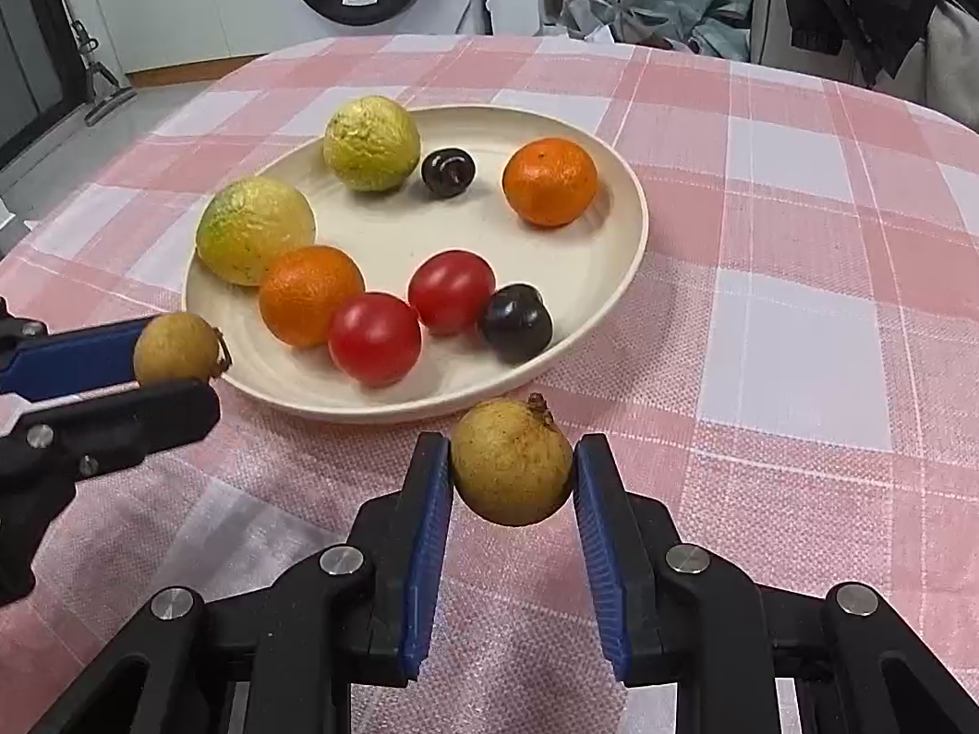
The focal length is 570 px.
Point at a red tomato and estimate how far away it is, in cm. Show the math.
Location: (450, 287)
Endpoints: (427, 326), (472, 253)
Size in the image = √((472 − 427)² + (326 − 253)²) = 86 px
Real size ≈ 3.0 cm
Depth = focal length × real size / size in the image = 570 × 3.0 / 86 = 19.9 cm
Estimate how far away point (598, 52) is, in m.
0.400
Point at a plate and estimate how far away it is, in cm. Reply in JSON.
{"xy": [584, 262], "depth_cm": 22.9}
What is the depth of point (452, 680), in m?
0.128
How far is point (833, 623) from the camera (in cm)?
6.3
